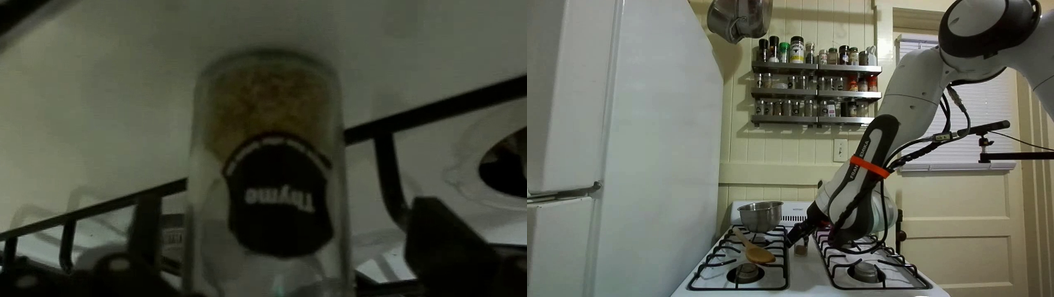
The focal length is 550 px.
Input: Determine the distance from the point at (413, 83) to the point at (73, 202).
A: 11.8 inches
B: 22.7 inches
C: 6.2 inches
Output: C
Input: Determine the distance from the point at (229, 177) to the point at (176, 21).
A: 1.6 inches
B: 2.3 inches
Output: A
Input: Determine the distance from the point at (175, 221) to the point at (67, 50).
A: 1.3 inches
B: 0.7 inches
C: 2.5 inches
D: 4.9 inches
Output: D
Input: Depth reading at the point at (413, 83)?
A: 16.8 inches
B: 6.3 inches
C: 3.9 inches
D: 10.3 inches
Output: B
Input: Which is at a greater distance from the camera, the point at (175, 221) or the point at (176, 21)?
A: the point at (175, 221)
B: the point at (176, 21)
Output: A
Input: What's the z-distance of the point at (229, 177) from the camera?
A: 2.4 inches
B: 7.9 inches
C: 3.6 inches
D: 5.3 inches
Output: D
